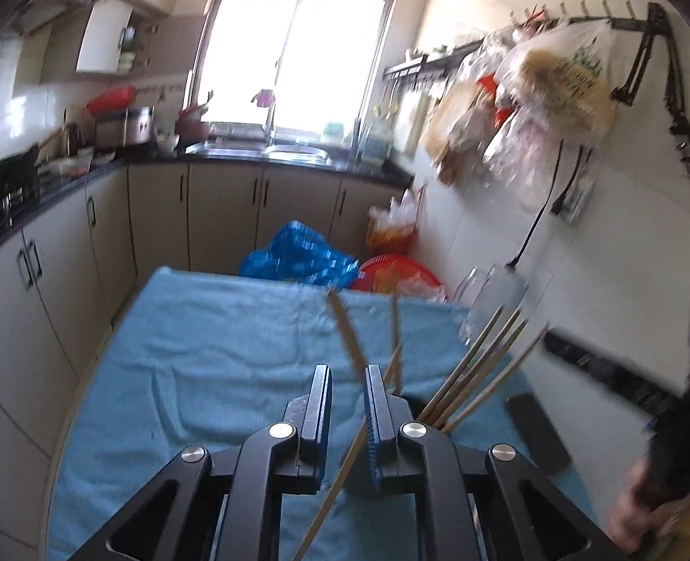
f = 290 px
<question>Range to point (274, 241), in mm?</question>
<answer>920 mm</answer>
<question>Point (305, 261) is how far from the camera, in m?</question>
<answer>0.839 m</answer>
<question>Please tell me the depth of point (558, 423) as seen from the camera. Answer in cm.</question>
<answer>45.5 cm</answer>
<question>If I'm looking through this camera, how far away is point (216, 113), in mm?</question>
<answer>1541 mm</answer>
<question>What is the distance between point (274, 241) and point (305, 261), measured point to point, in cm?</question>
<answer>15.7 cm</answer>
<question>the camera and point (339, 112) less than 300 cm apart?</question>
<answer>yep</answer>
